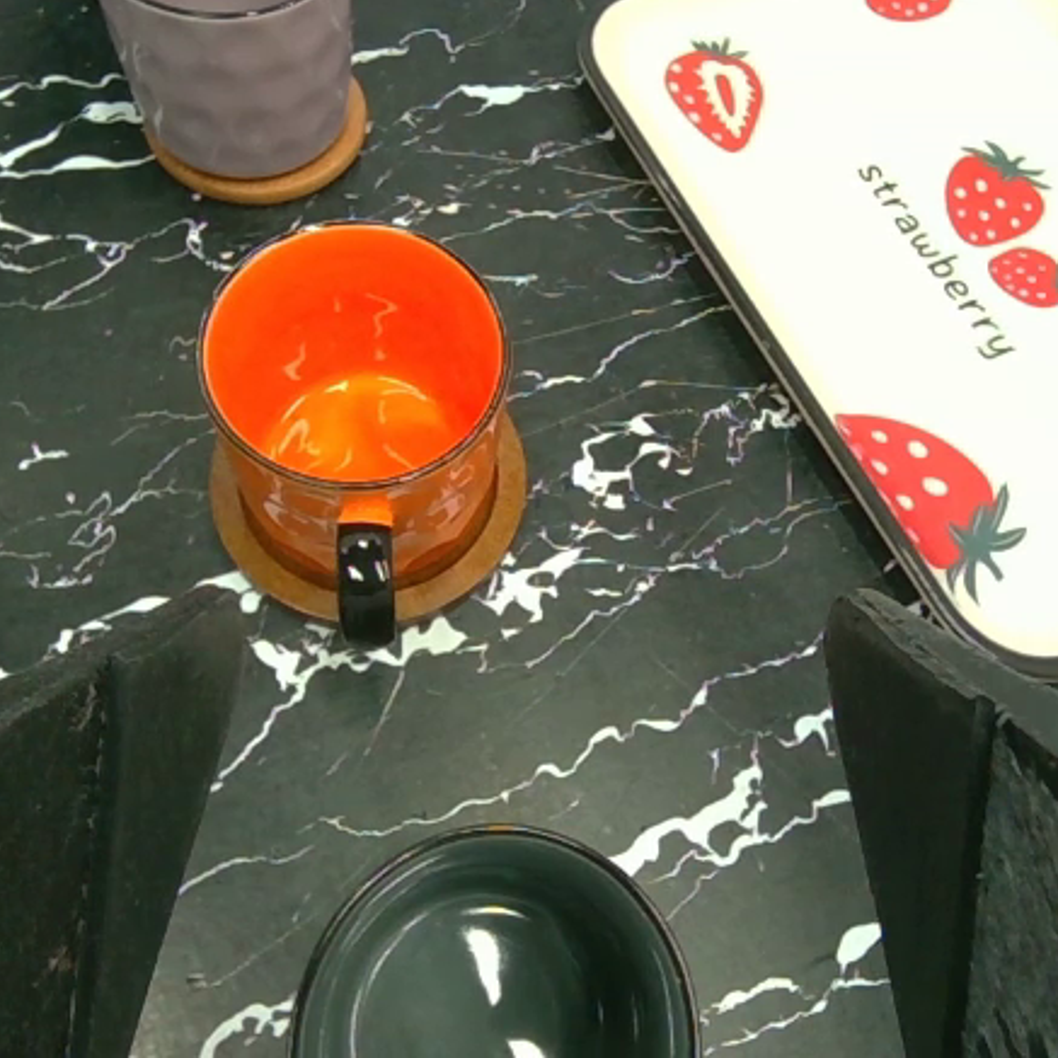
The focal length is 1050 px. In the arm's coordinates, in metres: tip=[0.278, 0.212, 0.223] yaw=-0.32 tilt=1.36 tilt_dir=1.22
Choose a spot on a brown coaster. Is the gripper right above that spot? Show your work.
Brown coaster: at (257, 192)
Going straight down, the gripper lands at: (467, 845)
Offset right in the picture ≈ -0.094 m
Offset up in the picture ≈ 0.245 m
Picture right, in the arm's axes = (cos(yaw), sin(yaw)) = (cos(-0.32), sin(-0.32)) = (0.949, -0.315)
Picture up, in the arm's axes = (-sin(yaw), cos(yaw)) = (0.315, 0.949)
Move = offset right · picture right + offset up · picture up = -0.094 · (0.949, -0.315) + 0.245 · (0.315, 0.949) = (-0.012, 0.262) m
New position = tip + move = (0.278, 0.212) + (-0.012, 0.262) = (0.266, 0.474) m
Length of the move = √((-0.012)² + 0.262²) = 0.262 m
Lined up (within 0.02 m)? 0.262 ≥ 0.02, so no
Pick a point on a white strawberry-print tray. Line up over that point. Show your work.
White strawberry-print tray: at (1054, 332)
Going straight down, the gripper lands at: (467, 845)
Offset right in the picture ≈ 0.241 m
Offset up in the picture ≈ 0.211 m
Picture right, in the arm's axes = (cos(yaw), sin(yaw)) = (cos(-0.32), sin(-0.32)) = (0.949, -0.315)
Picture up, in the arm's axes = (-sin(yaw), cos(yaw)) = (0.315, 0.949)
Move = offset right · picture right + offset up · picture up = 0.241 · (0.949, -0.315) + 0.211 · (0.315, 0.949) = (0.295, 0.124) m
New position = tip + move = (0.278, 0.212) + (0.295, 0.124) = (0.573, 0.336) m
Length of the move = √(0.295² + 0.124²) = 0.320 m
Lined up before moving (within 0.02 m)? 0.320 ≥ 0.02, so no
